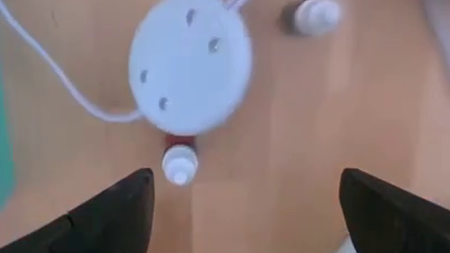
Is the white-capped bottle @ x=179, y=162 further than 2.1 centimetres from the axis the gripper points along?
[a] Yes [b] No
[a]
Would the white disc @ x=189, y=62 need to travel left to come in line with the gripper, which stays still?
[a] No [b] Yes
[a]
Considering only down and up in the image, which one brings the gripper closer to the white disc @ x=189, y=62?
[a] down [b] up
[b]
